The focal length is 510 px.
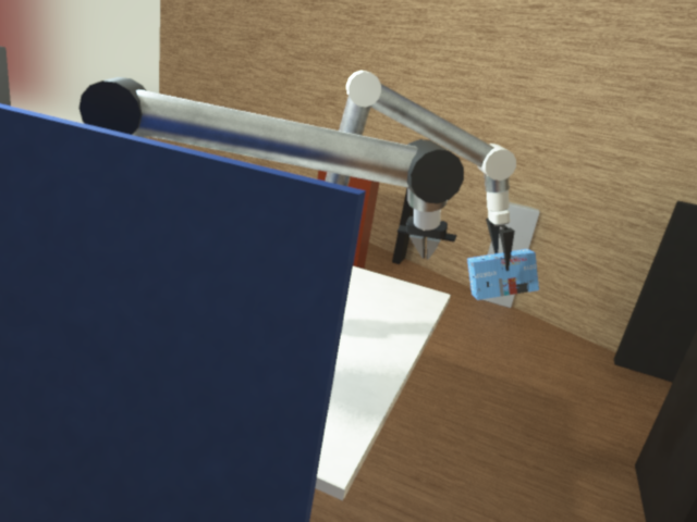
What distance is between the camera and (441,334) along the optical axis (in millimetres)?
2821

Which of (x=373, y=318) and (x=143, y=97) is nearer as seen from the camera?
(x=143, y=97)

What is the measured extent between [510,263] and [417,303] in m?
0.423

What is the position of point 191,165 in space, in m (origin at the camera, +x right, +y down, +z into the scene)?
(-0.173, -0.105, 0.558)

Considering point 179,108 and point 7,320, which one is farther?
point 179,108

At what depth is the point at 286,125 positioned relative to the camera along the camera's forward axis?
36.58 inches

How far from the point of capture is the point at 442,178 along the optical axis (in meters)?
0.945

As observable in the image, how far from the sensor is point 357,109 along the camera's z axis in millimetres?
1175

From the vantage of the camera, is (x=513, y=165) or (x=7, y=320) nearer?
(x=7, y=320)

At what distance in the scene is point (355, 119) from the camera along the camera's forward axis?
118.3 centimetres

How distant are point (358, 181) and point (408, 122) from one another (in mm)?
1753

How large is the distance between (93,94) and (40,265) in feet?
1.094

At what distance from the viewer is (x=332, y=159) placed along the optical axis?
0.939 m

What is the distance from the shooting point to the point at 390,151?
94.6cm

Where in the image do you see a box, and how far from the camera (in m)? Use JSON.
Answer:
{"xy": [501, 280], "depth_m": 1.343}

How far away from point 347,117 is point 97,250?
70.3cm

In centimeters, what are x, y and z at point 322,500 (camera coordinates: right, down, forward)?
(-8.1, 76.8, 163.9)

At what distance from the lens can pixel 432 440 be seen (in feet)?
6.540
